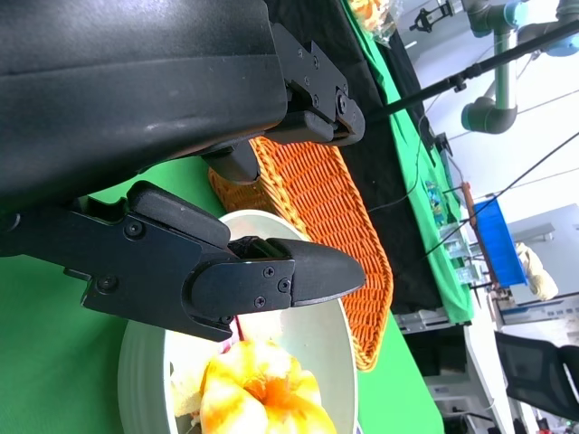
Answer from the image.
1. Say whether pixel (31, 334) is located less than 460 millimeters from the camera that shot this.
yes
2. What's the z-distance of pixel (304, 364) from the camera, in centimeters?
The depth is 30.7 centimeters.
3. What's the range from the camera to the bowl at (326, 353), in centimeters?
Looks like 30.7 centimeters.
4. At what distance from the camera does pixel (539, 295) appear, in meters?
Somewhere near 1.030 meters.
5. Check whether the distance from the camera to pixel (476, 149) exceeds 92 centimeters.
yes
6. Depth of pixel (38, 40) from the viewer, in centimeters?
4.4 centimeters.
